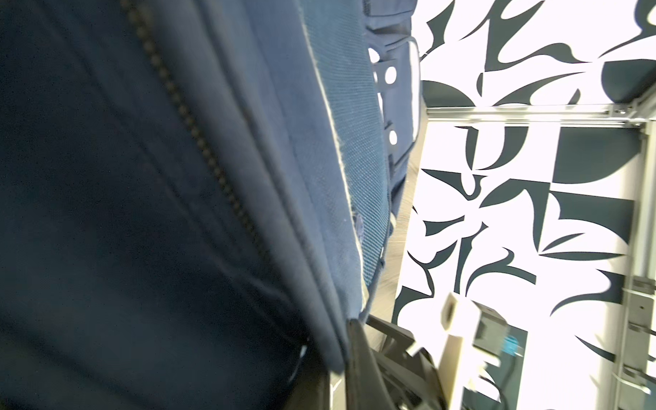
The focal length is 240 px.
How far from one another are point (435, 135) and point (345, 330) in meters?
0.75

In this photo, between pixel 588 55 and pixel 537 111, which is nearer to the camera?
pixel 588 55

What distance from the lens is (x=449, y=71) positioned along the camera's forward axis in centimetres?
54.2

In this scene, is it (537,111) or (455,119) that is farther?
(455,119)

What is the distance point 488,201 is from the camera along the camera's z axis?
624 millimetres

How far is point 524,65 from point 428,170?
308 millimetres

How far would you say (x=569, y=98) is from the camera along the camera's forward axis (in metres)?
0.53

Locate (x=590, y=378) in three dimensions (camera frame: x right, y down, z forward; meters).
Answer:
(0.535, 0.332, 0.489)

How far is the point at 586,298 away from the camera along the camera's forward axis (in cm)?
50.6

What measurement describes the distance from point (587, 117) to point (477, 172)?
238mm

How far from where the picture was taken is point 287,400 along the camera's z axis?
65mm

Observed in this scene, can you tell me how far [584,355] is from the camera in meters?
0.50

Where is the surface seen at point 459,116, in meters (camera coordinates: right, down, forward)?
(0.374, -0.237, 0.675)

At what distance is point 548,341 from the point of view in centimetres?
53.0

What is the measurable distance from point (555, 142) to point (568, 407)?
21.33 inches

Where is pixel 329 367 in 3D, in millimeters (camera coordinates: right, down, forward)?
(1, 45, 73)

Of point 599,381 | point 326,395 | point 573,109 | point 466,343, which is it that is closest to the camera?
point 326,395

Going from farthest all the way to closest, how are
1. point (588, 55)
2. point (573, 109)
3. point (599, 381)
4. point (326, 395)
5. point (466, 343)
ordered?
1. point (573, 109)
2. point (599, 381)
3. point (588, 55)
4. point (466, 343)
5. point (326, 395)

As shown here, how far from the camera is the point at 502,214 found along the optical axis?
0.60 meters

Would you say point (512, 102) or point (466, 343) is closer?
point (466, 343)

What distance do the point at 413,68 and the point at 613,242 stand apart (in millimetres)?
597

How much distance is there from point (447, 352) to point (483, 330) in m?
0.04

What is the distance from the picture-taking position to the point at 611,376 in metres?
0.47
